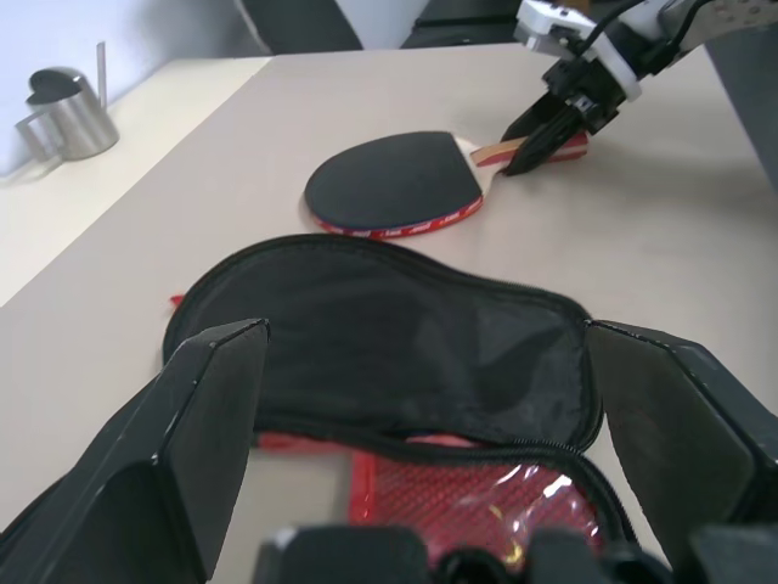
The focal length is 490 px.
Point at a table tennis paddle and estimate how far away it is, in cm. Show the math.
Location: (401, 185)
Endpoints: (306, 199), (498, 171)
Apparent size = sqrt((498 - 306)^2 + (199 - 171)^2) = 194 px
Real size ≈ 16.6 cm
Depth = focal length * real size / apparent size = 490 * 16.6 / 194 = 41.9 cm
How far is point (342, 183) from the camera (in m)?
0.431
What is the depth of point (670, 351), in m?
0.076
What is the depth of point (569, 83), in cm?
37.3
